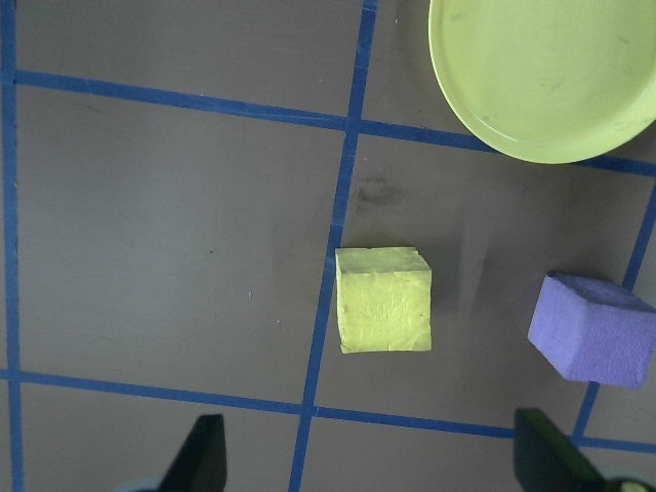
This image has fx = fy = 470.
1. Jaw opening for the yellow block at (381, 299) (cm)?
Roughly 6.3 centimetres.
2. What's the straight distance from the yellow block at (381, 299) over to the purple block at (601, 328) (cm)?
They're about 15.0 centimetres apart.
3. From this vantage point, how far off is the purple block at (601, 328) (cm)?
Roughly 31.9 centimetres from the viewpoint.
